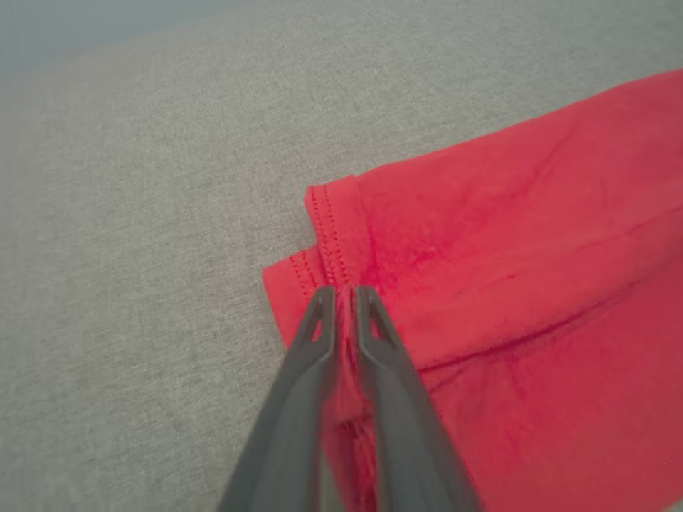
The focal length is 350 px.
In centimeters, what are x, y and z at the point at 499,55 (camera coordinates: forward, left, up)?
(20.3, -9.5, 12.0)

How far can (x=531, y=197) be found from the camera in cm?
14.1

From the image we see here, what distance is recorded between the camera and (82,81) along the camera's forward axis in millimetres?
254

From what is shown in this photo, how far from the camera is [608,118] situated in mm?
155

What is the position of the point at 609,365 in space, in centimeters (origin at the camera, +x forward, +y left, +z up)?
(11.3, -8.8, -3.6)

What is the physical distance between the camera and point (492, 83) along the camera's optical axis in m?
0.190

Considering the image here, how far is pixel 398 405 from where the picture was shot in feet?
0.206

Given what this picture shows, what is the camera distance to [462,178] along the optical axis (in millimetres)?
143

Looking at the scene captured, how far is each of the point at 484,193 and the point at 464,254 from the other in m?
0.029

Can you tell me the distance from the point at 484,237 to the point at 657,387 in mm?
73

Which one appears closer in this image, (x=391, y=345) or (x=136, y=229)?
(x=391, y=345)

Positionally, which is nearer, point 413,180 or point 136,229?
point 413,180

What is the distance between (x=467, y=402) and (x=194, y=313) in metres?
0.104

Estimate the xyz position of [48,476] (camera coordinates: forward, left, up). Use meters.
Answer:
(0.118, 0.099, -0.075)

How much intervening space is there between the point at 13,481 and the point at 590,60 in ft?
1.084

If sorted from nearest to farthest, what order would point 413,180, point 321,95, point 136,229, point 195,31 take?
point 413,180 < point 136,229 < point 321,95 < point 195,31

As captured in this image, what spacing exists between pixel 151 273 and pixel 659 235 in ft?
0.655

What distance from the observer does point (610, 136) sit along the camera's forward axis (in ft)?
0.493

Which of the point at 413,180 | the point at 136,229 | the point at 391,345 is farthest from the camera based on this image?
the point at 136,229

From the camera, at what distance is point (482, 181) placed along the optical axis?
143 mm

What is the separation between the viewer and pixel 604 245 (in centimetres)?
12.4

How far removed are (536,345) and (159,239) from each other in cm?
15.7

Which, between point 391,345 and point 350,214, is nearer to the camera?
point 391,345
